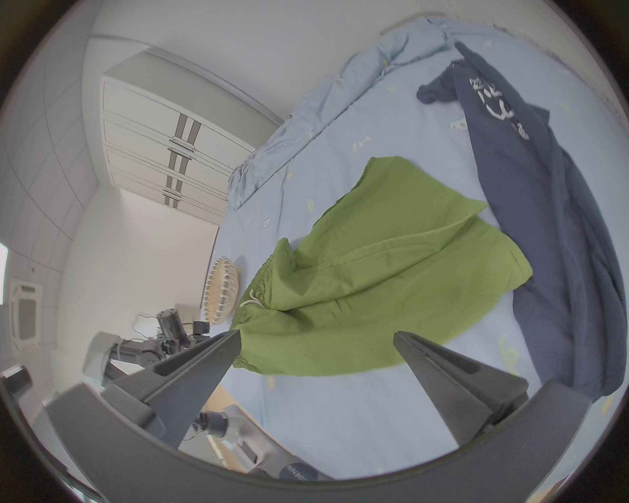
The surface at (370, 349) appears at a camera distance of 19.4 cm.
The camera is separated from the surface at (172, 164) by 120.2 cm.
The surface at (425, 157) is at a depth of 23.1 cm.
The surface at (438, 295) has a depth from the camera of 16.8 cm.
